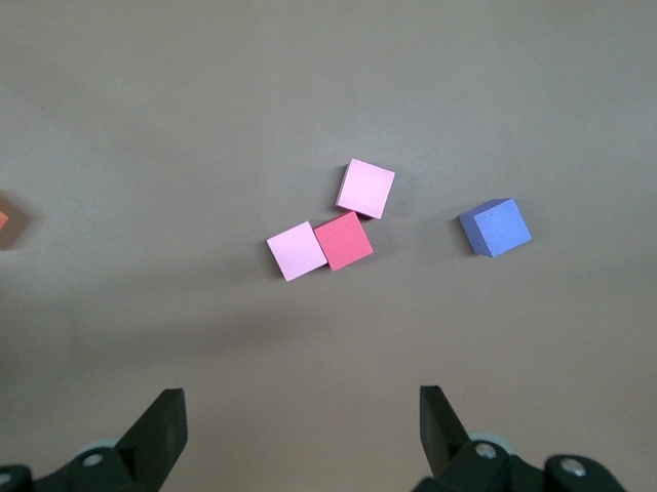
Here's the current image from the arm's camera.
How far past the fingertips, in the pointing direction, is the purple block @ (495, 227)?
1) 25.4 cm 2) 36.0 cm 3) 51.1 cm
2) 36.0 cm
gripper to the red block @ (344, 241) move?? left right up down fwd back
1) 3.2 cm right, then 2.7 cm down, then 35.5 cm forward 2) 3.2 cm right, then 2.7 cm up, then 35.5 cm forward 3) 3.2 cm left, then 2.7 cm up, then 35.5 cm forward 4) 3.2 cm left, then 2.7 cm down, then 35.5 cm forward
2) 3.2 cm right, then 2.7 cm up, then 35.5 cm forward
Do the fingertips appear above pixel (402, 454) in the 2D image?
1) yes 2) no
1) yes
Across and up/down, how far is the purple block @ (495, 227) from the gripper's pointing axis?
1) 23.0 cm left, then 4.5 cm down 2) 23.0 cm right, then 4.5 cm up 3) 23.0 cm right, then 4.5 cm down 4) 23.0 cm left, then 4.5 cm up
2) 23.0 cm right, then 4.5 cm up
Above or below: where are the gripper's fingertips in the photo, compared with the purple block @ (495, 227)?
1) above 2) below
2) below
